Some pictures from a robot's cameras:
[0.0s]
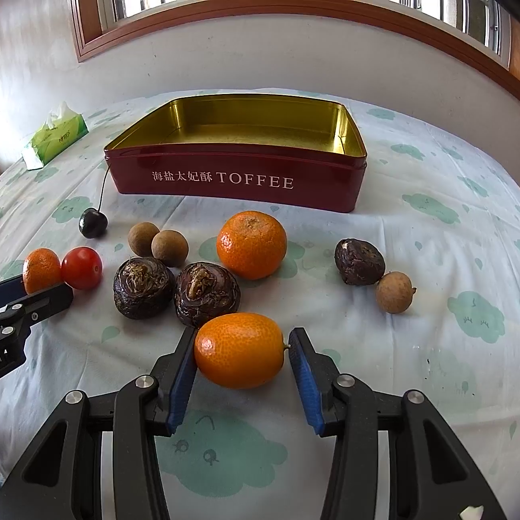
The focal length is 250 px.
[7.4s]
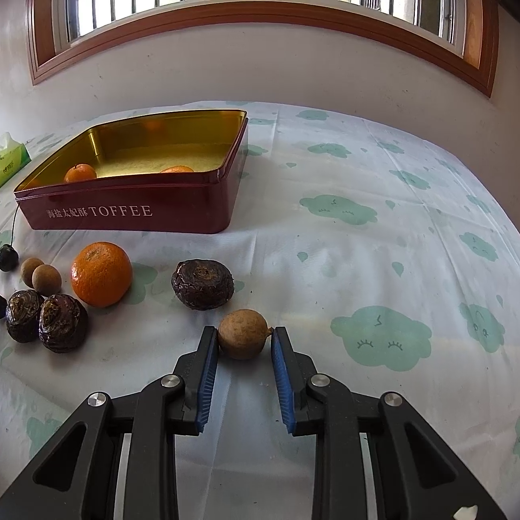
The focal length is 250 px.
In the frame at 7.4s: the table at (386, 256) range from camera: 171 millimeters
